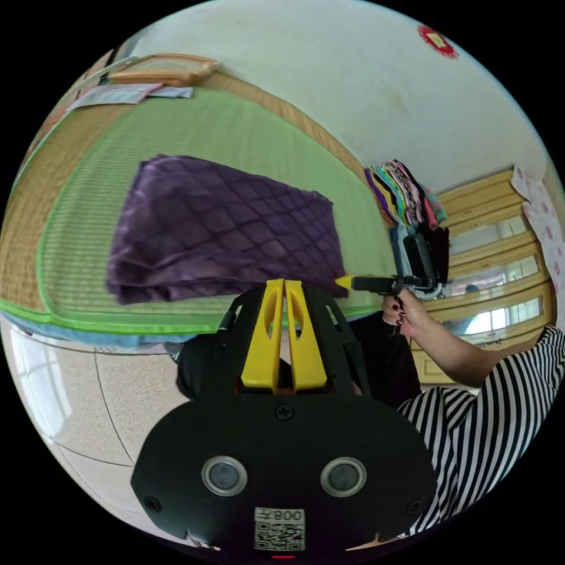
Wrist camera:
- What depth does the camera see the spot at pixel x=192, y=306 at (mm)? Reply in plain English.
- From the viewpoint of this photo, the spot at pixel x=192, y=306 is 170 mm away.
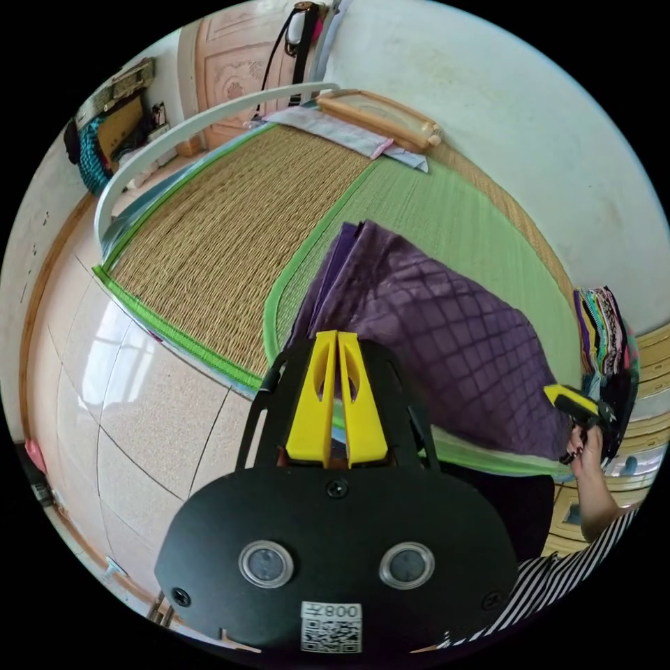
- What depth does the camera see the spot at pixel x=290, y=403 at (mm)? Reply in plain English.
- From the viewpoint of this photo, the spot at pixel x=290, y=403 is 79 mm away.
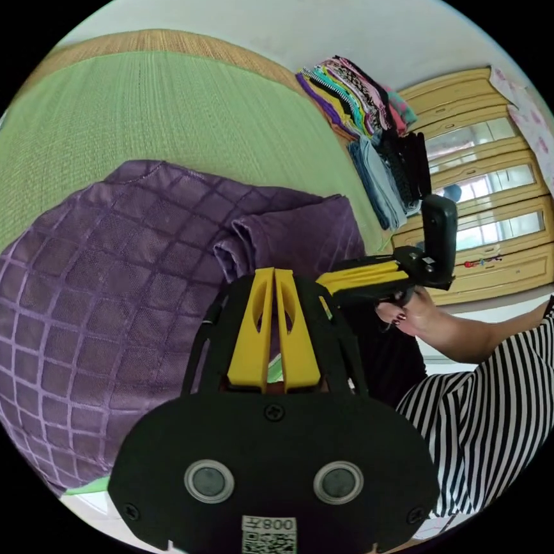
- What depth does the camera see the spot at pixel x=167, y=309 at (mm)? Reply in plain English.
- From the viewpoint of this photo, the spot at pixel x=167, y=309 is 141 mm away.
